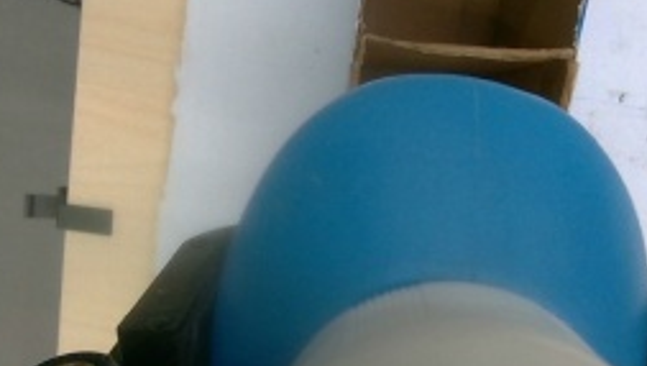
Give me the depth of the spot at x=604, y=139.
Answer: 414 mm
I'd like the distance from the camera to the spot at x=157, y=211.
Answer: 454 mm
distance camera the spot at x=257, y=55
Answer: 431 mm
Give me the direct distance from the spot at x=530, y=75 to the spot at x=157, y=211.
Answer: 307 mm
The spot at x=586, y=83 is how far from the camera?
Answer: 411 mm
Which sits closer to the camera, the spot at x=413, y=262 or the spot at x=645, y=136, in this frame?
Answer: the spot at x=413, y=262
